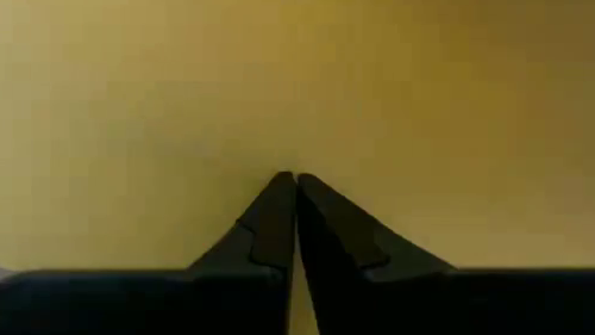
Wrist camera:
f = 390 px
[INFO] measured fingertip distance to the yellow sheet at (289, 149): 13 mm
